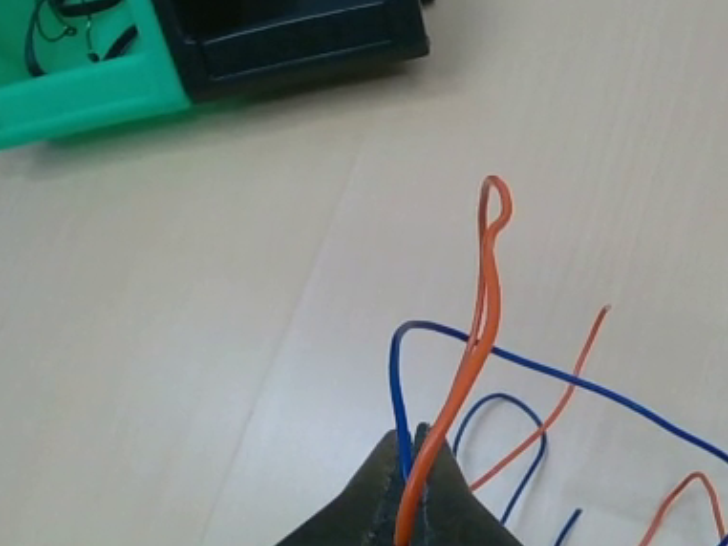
how far apart the point at <321, 342> and the point at <541, 388>
(A) 20 mm
(B) 9 mm
(C) 45 mm
(D) 98 mm
D
Which object lies further away from the lens, the point at <503, 535> or the point at <167, 14>?
(A) the point at <503, 535>
(B) the point at <167, 14>
B
Range to the point at <541, 388>?
(A) 289 mm
(B) 135 mm
A
